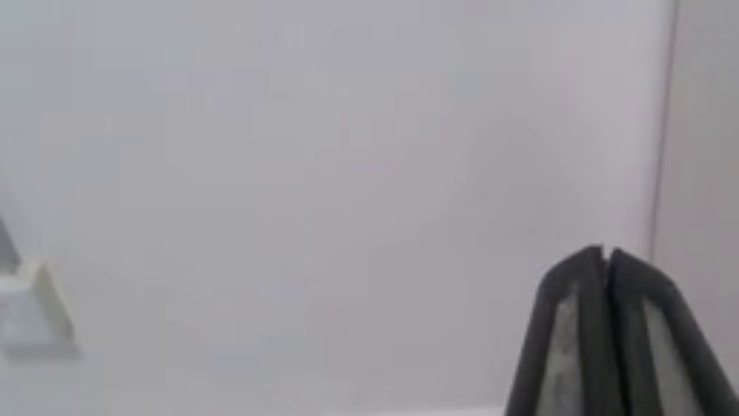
### What is the distance between the camera and the spot at pixel (x=15, y=196) (cm)? Round it. Digits only.
89

### What's the distance from my viewpoint to the spot at pixel (x=196, y=110) (cm)? Round it. Digits only.
83

### I want to know how far the spot at pixel (x=285, y=208) is from the camera. Give it in cm. Round it. Digits only.
89

### Measure how far the spot at pixel (x=81, y=90) and the spot at pixel (x=307, y=196) are from each other. Give it in cm. Round it. Digits only.
20

### Distance of the spot at pixel (x=196, y=110) relative to the spot at pixel (x=597, y=113) (cm)? Round it. Digits only.
34

